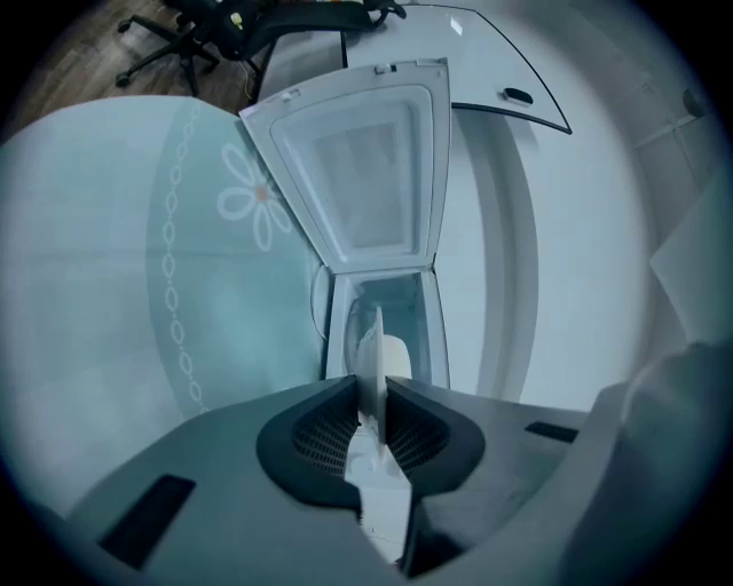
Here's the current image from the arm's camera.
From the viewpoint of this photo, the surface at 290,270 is 10.8 inches away.
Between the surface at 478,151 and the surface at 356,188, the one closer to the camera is the surface at 356,188.
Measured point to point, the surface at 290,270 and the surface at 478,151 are 37.7 inches apart.
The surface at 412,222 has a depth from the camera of 10.9 inches.
